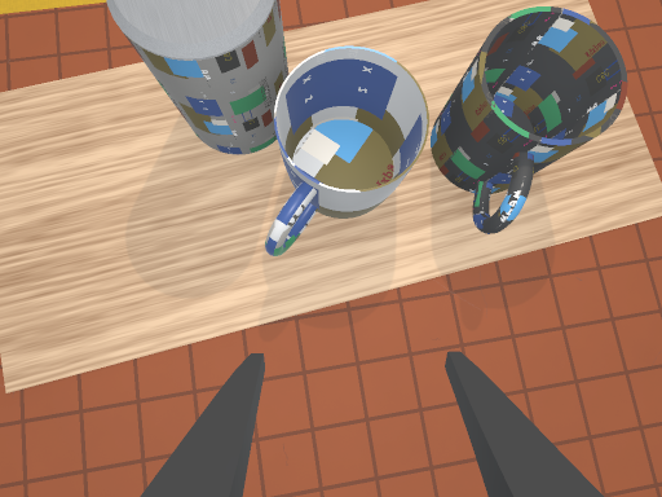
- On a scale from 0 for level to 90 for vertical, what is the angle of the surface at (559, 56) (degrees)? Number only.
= 90
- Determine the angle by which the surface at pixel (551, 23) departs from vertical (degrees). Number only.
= 0
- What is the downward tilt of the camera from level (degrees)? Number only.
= 81
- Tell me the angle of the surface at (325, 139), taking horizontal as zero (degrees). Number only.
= 0
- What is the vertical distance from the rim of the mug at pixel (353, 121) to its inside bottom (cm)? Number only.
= 7.1
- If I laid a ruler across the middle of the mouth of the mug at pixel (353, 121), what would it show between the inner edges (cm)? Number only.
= 7.7
